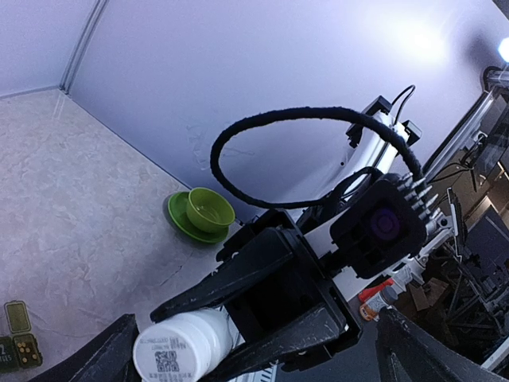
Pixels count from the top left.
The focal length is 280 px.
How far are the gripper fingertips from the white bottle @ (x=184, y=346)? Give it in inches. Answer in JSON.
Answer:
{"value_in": 1.1}
